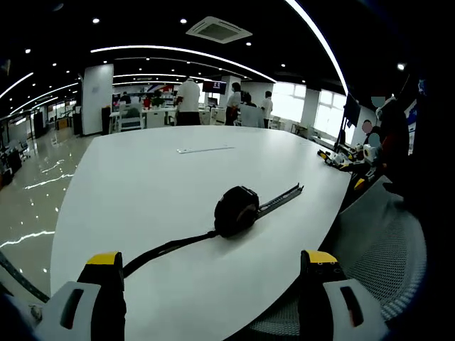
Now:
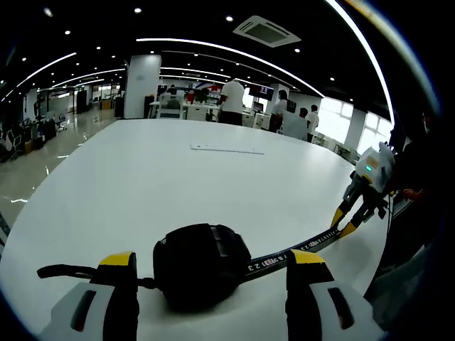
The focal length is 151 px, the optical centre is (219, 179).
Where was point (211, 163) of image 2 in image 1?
[203, 161]
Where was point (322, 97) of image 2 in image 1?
[274, 82]
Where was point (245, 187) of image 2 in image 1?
[233, 172]
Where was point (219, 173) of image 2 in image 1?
[212, 167]
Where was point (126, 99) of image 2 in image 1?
[84, 114]
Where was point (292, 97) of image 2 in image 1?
[245, 87]
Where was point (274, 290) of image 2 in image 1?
[276, 221]
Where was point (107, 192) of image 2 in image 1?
[142, 196]
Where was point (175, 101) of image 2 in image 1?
[134, 109]
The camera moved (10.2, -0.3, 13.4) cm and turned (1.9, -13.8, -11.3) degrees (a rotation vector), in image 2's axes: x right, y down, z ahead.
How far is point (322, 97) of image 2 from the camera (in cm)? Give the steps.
Match in image 1: (274, 82)
Lens distortion: too large to triangulate
Depth ≈ 454.1 cm
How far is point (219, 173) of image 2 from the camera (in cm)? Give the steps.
Match in image 1: (212, 167)
Lens distortion: small
Without the rotation = (212, 167) rotated by (-1.9, 13.8, 11.3) degrees = (251, 174)
Parallax in x = 251 - 219 = 32 px
Pixels from centre = 251 - 219 = 32 px
Depth = (focal length · move right - pixels from centre · move ahead) / parallax = (151 · 10.2 - 32 · 13.4) / 32 = (1540.2 - 428.8) / 32 = 1111.4 / 32 = 34.7 cm
